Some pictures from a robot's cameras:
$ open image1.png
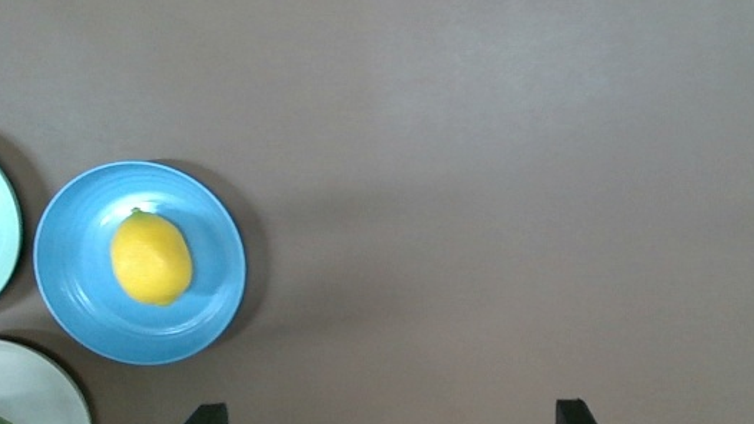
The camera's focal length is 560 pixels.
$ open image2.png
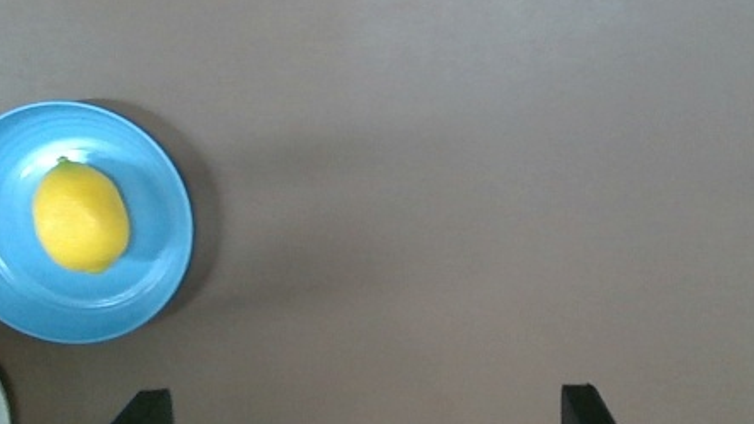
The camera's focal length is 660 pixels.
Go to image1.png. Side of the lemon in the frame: left.
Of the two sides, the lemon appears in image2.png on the left.
